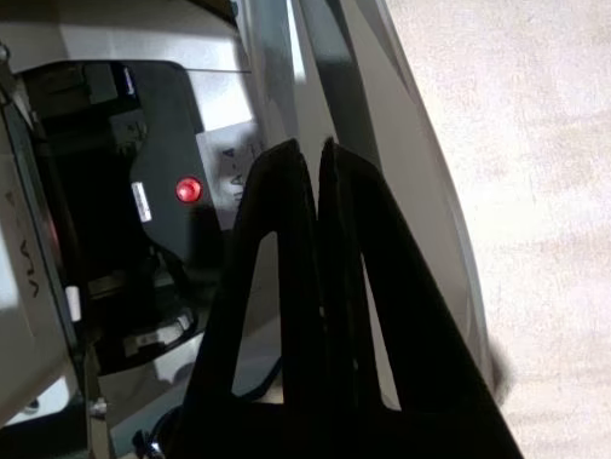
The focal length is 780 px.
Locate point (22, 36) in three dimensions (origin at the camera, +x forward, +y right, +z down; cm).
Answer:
(79.2, -29.9, -20.4)

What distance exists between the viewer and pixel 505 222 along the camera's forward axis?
28.3 centimetres

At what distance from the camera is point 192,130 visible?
2.627ft

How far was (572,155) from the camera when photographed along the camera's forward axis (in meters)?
0.280

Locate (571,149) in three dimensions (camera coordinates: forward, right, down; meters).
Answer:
(0.280, 0.093, -0.029)

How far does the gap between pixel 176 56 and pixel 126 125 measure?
4.78 inches

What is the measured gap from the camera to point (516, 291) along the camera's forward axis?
0.285 metres

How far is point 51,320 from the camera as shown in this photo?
43.8cm

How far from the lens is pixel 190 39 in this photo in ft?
2.581

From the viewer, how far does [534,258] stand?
0.284 meters

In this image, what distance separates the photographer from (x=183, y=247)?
0.815 m

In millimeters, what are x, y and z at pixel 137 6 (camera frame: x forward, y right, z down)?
(792, -176, -233)

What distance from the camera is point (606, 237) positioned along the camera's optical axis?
0.283m
